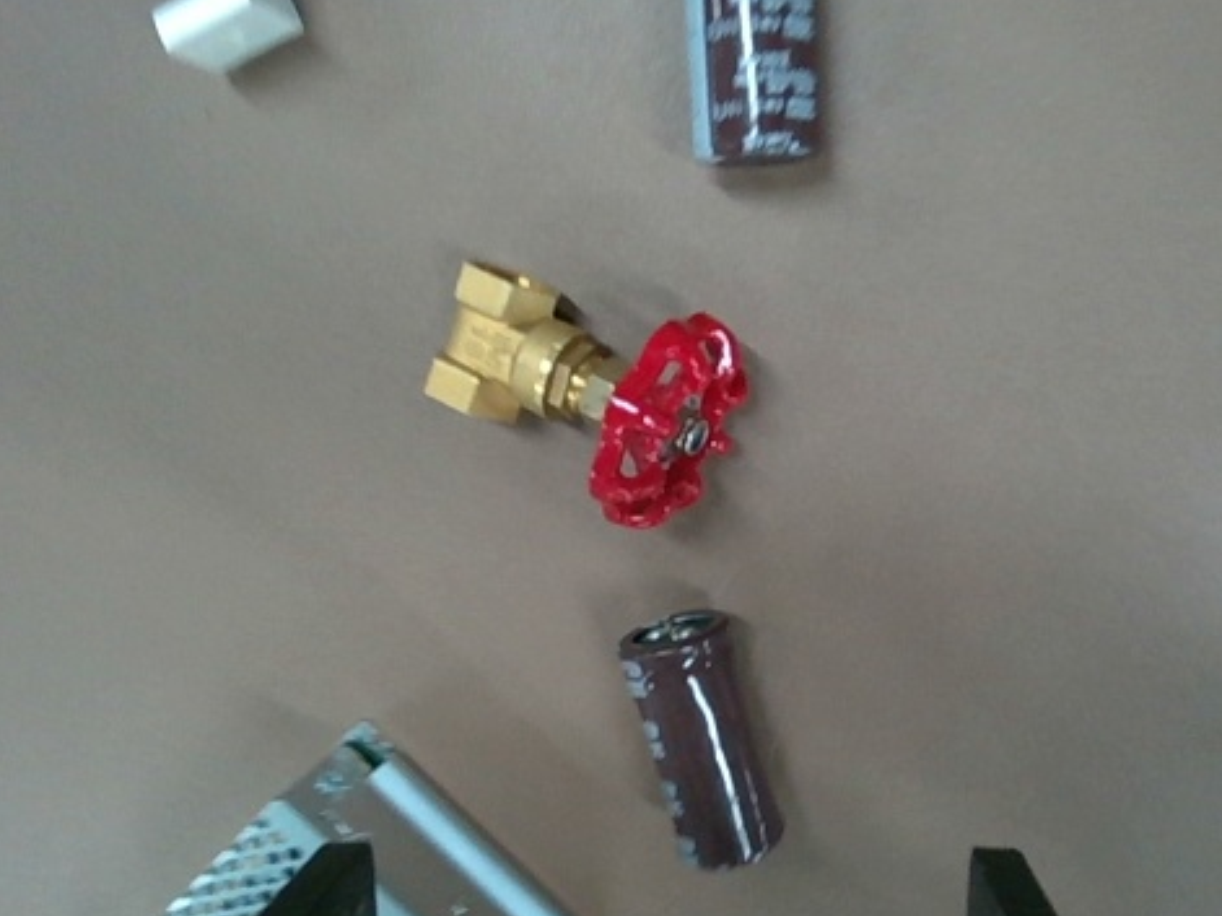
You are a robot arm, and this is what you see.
Roughly how long would you say the dark electrolytic capacitor at pixel (x=678, y=660) is? Answer in centimeters. Roughly is fine. 6 centimetres
Tell me if the dark electrolytic capacitor at pixel (x=678, y=660) is wider than 1.3 centimetres. Answer yes or no. yes
